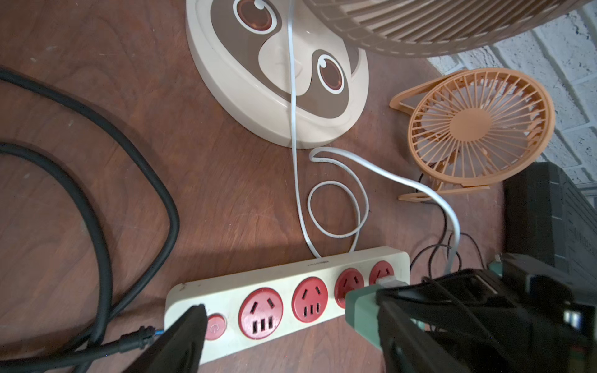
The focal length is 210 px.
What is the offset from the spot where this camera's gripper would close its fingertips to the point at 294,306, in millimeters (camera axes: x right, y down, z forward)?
(0, 33, 68)

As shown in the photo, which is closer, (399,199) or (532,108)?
(532,108)

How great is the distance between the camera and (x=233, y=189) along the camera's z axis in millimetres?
197

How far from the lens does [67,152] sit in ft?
0.48

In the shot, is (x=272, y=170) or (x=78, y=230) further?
(x=272, y=170)

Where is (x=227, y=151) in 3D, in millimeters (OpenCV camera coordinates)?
(-64, -36, 199)

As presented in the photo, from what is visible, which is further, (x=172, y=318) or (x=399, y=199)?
(x=399, y=199)

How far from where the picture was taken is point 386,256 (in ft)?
0.71

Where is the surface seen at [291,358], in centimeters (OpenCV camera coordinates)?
(-0.3, 14.9, 20.0)

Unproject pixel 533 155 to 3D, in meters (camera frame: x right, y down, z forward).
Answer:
(0.233, -0.034, 0.203)

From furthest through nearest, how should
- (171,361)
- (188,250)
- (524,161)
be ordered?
(524,161) → (188,250) → (171,361)

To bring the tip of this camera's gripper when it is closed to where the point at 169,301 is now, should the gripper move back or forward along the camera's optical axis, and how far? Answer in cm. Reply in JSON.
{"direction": "forward", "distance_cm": 4.6}

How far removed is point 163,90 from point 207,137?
0.166ft

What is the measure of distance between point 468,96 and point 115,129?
35.8 centimetres

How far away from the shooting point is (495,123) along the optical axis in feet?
0.76

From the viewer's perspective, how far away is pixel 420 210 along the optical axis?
32.1 cm

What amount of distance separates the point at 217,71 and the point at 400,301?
23.6 centimetres

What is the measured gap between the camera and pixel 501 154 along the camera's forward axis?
0.23 metres

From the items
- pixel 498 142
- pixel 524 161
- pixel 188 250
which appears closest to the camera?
pixel 188 250

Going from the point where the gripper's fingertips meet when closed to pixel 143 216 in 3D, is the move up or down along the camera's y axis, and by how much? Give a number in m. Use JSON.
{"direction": "up", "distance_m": 0.032}

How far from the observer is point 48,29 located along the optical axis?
15.3cm

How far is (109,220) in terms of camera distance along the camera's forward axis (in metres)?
0.15

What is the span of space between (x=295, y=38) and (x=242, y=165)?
14.3 centimetres

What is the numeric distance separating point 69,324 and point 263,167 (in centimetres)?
17.4

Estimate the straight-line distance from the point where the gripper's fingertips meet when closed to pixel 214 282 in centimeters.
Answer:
8.5

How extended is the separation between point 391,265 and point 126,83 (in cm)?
28.9

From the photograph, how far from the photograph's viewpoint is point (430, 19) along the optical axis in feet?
0.47
